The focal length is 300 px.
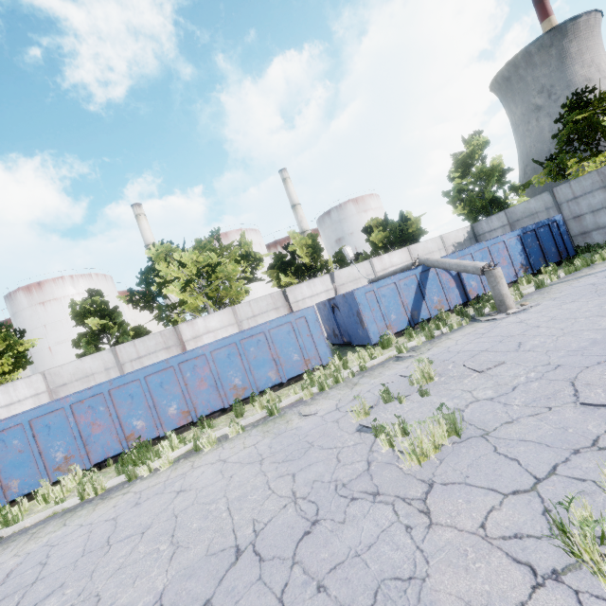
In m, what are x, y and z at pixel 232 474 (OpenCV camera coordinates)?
(-1.27, 3.10, 5.46)

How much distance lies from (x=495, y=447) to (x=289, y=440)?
3.64 meters

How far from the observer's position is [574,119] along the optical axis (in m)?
18.4

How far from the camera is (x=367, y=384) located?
7602 mm

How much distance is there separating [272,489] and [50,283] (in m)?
48.5

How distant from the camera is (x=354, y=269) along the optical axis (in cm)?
1919

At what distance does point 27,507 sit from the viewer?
24.4ft

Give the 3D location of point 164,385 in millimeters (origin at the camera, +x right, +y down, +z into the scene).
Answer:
(-4220, 2521, 9219)

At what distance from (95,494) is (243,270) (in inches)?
613

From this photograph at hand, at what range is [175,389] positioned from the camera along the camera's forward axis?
9.29 m

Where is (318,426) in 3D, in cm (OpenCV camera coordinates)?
(32, 252, 618)

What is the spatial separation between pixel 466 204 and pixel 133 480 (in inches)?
1013

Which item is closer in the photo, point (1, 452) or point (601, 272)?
point (1, 452)

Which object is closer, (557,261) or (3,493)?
(3,493)

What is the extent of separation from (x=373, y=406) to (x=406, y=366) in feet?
7.69

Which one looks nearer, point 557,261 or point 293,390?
point 293,390

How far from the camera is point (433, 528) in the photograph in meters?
2.89

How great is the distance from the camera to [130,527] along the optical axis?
16.2ft

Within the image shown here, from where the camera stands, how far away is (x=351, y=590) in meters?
2.59

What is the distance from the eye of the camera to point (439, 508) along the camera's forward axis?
309cm

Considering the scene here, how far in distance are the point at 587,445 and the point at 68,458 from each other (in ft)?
36.6

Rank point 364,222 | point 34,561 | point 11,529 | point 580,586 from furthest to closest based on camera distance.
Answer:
point 364,222
point 11,529
point 34,561
point 580,586

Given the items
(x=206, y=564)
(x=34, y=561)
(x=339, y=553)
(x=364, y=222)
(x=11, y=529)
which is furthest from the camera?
(x=364, y=222)
